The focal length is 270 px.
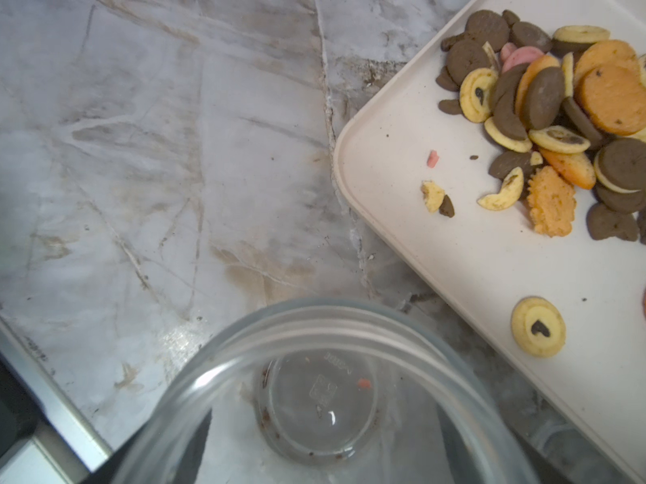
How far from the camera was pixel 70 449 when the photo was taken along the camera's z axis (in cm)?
13.3

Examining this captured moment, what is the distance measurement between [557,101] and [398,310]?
150 mm

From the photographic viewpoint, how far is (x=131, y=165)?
0.161 m

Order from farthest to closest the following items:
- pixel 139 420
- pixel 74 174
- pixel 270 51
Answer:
pixel 270 51 → pixel 74 174 → pixel 139 420

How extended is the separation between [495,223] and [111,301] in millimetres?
224

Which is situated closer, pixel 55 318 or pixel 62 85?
pixel 55 318

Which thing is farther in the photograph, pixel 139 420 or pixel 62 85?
pixel 62 85

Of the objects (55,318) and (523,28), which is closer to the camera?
(55,318)

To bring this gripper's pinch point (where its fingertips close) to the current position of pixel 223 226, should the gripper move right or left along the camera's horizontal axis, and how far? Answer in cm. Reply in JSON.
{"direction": "left", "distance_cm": 5.9}

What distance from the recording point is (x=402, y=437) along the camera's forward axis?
142 millimetres

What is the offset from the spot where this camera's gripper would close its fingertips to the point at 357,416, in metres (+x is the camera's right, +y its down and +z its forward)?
(0.017, 0.035, 0.046)

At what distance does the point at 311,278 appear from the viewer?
155mm

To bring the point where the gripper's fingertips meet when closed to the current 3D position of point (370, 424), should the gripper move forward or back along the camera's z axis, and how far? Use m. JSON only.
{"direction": "back", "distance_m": 0.023}

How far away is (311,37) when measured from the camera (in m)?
0.186

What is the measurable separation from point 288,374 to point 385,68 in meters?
0.191

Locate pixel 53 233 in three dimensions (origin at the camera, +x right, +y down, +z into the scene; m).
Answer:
(-0.149, -0.004, 0.151)

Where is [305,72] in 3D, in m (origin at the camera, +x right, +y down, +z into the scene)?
(-0.012, -0.105, 0.180)

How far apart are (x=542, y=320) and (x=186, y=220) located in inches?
8.29

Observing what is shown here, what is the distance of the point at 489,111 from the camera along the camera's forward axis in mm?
174

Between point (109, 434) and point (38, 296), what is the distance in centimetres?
7.7

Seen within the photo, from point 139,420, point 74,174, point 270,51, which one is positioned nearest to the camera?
point 139,420

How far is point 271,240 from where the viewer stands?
0.158 metres

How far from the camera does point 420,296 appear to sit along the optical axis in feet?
0.515

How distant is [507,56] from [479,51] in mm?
21

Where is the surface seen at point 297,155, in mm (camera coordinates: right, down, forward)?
(-16, -50, 169)

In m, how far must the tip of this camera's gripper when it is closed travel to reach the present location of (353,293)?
0.066

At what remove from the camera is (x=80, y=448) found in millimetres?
133
